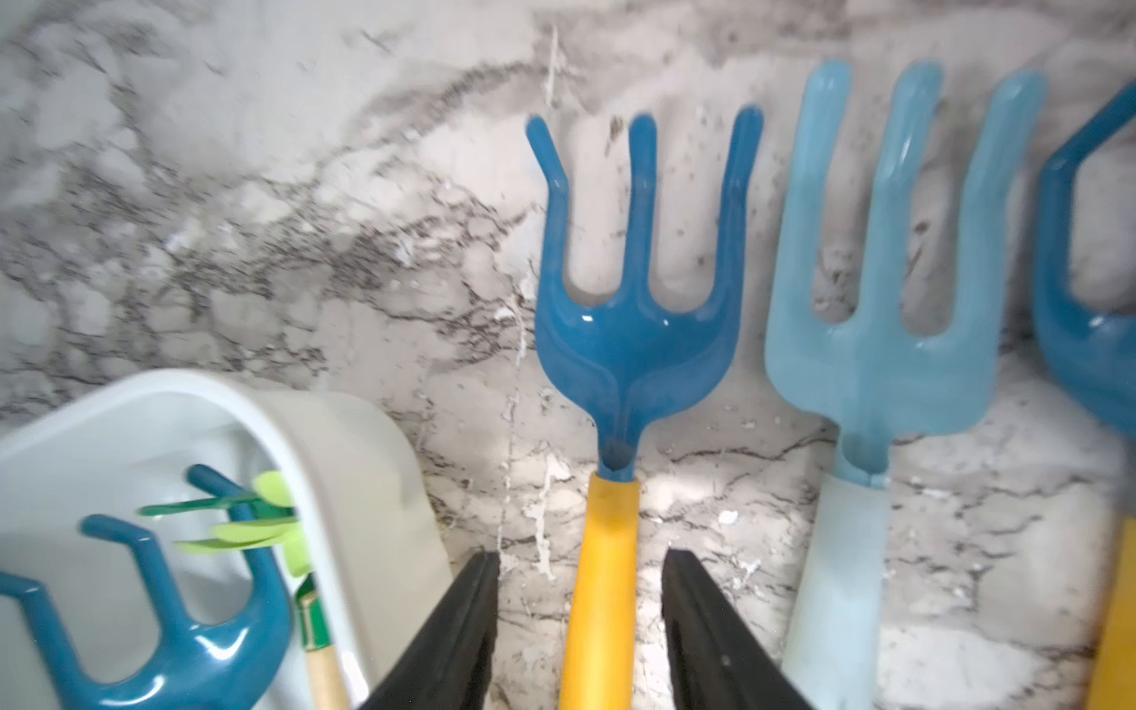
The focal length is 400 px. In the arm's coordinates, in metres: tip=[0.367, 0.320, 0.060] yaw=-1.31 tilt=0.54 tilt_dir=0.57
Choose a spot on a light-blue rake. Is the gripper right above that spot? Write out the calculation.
Light-blue rake: pixel (879, 344)
Going straight down, the gripper lands at: (591, 523)
Error right in the image ≈ 0.089 m
Error up in the image ≈ 0.055 m
Image right, in the arm's axes = (cos(yaw), sin(yaw)) = (cos(-1.31), sin(-1.31)) = (0.258, -0.966)
Image up, in the arm's axes = (-sin(yaw), cos(yaw)) = (0.966, 0.258)
Move = error right × image right + error up × image up = 0.089 × (0.258, -0.966) + 0.055 × (0.966, 0.258) = (0.076, -0.072) m
Target = tip + move = (0.367, 0.320) + (0.076, -0.072) = (0.443, 0.248) m
Length of the move = √(0.076² + (-0.072)²) = 0.105 m
Lined up (within 0.02 m)? 0.105 ≥ 0.02, so no
